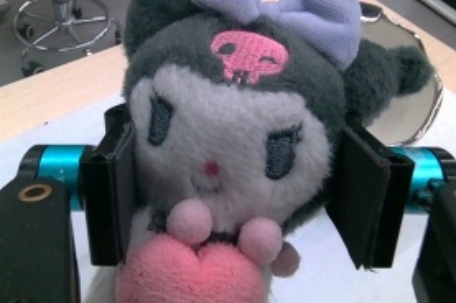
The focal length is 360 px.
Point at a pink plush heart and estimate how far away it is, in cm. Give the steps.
Location: (172, 277)
Edge pixels: (120, 271), (259, 271)
Size in the image = 259 - 120 = 139 px
Physical size ≈ 2.9 cm
Distance = focal length · physical size / size in the image = 360 · 2.9 / 139 = 7.5 cm
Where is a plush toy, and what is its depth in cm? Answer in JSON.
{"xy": [254, 73], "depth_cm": 7.8}
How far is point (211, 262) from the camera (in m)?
0.073
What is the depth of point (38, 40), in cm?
112.1
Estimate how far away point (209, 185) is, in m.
0.077
